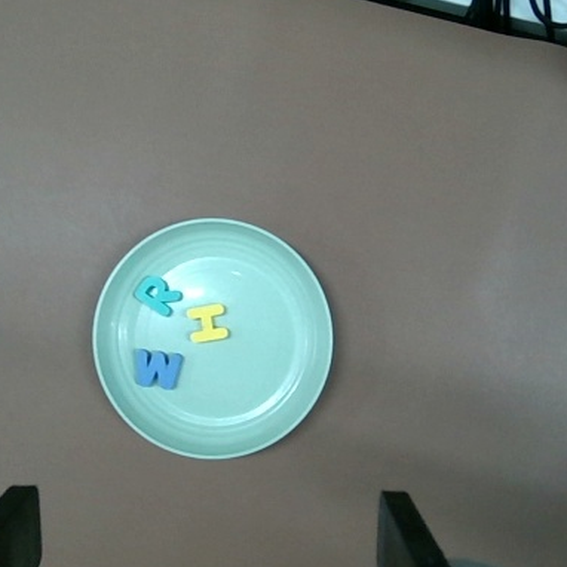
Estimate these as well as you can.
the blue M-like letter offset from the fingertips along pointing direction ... 0.329 meters
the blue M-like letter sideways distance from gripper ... left 0.068 meters
